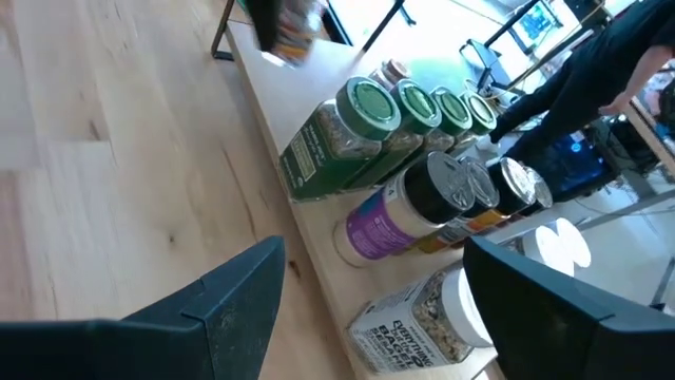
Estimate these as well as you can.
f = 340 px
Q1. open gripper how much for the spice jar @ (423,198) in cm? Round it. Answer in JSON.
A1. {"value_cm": 4}

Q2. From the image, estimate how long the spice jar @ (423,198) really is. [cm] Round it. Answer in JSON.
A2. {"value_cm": 12}

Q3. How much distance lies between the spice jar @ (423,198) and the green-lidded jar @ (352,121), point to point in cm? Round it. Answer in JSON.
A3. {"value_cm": 7}

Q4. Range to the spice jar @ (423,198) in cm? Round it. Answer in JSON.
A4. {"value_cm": 22}

